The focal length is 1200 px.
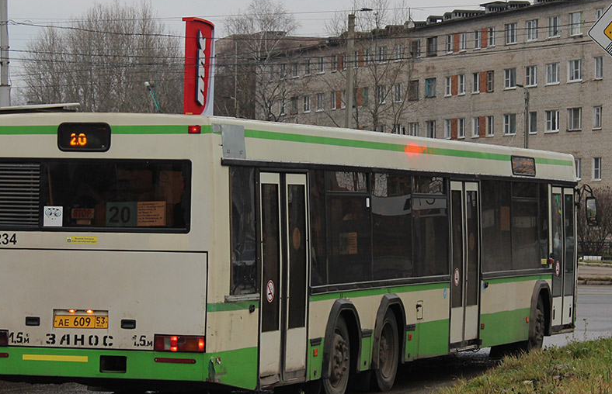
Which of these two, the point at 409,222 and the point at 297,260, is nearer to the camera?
the point at 297,260

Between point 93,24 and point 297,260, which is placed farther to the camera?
point 93,24

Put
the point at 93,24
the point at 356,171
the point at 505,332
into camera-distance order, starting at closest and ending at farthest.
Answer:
the point at 356,171, the point at 505,332, the point at 93,24

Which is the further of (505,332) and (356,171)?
(505,332)

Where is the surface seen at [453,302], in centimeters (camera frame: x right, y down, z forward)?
(180, 129, 1481)

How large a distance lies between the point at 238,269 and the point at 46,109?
2.35 meters

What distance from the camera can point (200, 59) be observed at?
28.3 m

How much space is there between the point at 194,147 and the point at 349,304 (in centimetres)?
290

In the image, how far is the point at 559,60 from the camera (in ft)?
243

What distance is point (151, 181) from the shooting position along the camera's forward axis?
1043 centimetres

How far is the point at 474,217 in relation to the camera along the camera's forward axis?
15.3m

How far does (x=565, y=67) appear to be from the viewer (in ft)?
242

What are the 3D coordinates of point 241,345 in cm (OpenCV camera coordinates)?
(-56, 129, 1046)

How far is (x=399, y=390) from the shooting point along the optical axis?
13729 millimetres

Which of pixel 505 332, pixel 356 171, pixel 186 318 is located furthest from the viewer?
pixel 505 332

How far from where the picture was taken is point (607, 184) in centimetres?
7147

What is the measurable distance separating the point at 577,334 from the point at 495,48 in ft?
197

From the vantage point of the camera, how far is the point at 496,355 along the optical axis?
58.2ft

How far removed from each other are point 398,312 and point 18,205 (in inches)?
186

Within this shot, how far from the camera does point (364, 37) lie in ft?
246

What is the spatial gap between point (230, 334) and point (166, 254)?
2.89 ft

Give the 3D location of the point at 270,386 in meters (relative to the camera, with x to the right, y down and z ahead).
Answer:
(-0.32, 1.72, 10.94)

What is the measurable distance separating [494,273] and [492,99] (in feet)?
211
